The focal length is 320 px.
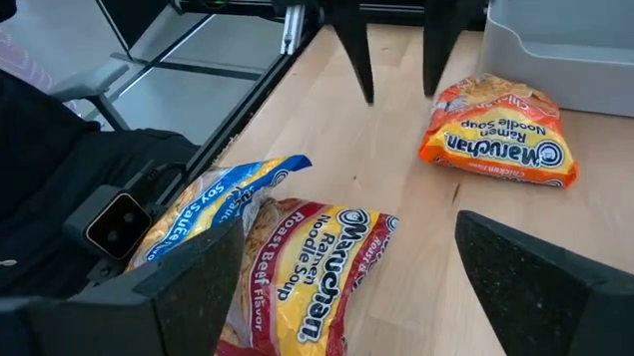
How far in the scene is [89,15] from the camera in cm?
207.4

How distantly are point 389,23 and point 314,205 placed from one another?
14.19 inches

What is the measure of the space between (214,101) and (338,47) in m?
1.382

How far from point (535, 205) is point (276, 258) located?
8.25 inches

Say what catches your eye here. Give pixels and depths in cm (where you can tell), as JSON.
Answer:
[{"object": "orange chicken packet", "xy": [501, 134], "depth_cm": 26.9}, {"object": "maroon beef packet", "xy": [317, 268], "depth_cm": 20.3}, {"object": "blue-and-yellow packet", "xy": [218, 214]}]

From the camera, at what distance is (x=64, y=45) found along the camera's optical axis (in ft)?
6.383

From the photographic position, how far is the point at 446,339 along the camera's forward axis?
0.681 ft

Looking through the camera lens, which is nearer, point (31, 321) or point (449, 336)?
point (31, 321)

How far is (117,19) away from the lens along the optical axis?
2112 mm

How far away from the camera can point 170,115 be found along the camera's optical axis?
1685 millimetres

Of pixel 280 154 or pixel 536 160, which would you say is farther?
pixel 280 154

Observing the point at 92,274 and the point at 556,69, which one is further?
the point at 556,69

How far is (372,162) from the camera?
31.1 centimetres

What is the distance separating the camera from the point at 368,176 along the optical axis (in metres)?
0.301

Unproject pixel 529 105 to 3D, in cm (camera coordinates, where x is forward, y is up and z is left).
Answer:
(27.7, 6.3, -18.3)

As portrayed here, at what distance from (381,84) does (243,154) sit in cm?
18.4

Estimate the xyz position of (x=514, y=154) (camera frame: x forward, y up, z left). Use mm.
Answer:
(264, 20, -161)

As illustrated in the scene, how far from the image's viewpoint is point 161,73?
1.986 meters
